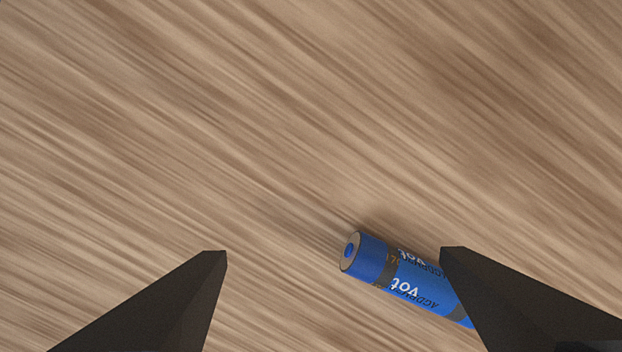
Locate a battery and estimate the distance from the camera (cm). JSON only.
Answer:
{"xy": [402, 276], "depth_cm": 14.4}

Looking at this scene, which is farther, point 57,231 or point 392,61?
point 57,231

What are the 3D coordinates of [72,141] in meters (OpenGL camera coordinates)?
(-0.109, 0.016, -0.147)

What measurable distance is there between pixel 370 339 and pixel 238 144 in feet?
0.423

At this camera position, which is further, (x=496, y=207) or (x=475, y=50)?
(x=496, y=207)

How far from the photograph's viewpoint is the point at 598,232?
0.159 metres

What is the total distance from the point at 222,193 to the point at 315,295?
73 mm

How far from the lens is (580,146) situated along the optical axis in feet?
0.480

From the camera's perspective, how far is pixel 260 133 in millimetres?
146

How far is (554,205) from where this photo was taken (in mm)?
155

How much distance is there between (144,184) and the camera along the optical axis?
0.153m

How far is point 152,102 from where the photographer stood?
5.59 inches

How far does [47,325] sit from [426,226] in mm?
211

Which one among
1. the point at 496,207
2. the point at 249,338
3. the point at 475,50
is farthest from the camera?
the point at 249,338

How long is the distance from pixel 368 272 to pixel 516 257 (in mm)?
81

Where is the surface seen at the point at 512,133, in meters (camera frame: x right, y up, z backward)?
(0.090, 0.019, -0.145)

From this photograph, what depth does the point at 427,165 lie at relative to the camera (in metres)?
0.149

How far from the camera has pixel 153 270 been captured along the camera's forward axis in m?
0.167
